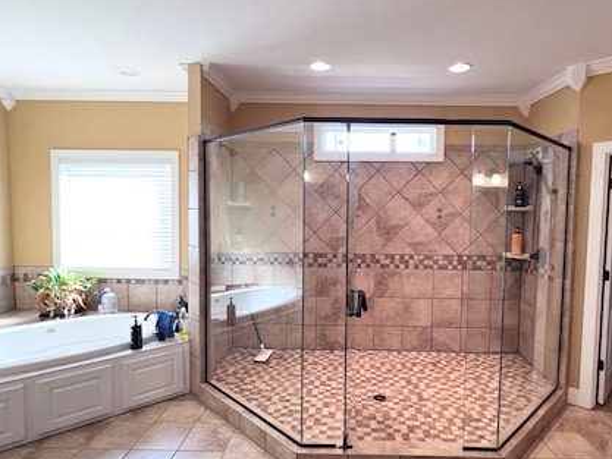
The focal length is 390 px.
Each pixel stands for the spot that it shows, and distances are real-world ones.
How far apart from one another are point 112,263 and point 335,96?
2623mm

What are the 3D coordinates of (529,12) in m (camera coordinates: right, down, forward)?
(1.19, -1.15, 1.98)

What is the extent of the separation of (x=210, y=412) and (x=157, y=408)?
40 centimetres

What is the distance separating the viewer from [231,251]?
3.30 m

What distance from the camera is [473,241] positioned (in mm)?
3605

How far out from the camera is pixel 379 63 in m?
2.84

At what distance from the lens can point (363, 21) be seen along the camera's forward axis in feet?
7.15

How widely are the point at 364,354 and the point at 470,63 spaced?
269 centimetres

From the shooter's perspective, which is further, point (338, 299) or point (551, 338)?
point (338, 299)

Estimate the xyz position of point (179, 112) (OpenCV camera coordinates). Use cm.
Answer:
(-116, -110, 381)

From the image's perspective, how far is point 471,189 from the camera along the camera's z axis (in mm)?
3517

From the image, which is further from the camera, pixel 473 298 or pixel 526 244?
pixel 473 298

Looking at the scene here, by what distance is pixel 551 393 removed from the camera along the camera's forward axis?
2829 millimetres

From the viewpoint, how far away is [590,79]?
2.68m

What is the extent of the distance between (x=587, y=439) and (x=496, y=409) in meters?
0.57

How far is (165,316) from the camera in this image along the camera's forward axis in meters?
3.19

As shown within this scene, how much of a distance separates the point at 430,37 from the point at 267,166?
1550 millimetres

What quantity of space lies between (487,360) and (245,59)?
10.7 ft

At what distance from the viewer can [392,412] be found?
269 centimetres

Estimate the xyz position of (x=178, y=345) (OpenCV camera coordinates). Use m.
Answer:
(-0.96, 0.89, 3.13)

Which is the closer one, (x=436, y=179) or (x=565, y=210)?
(x=565, y=210)
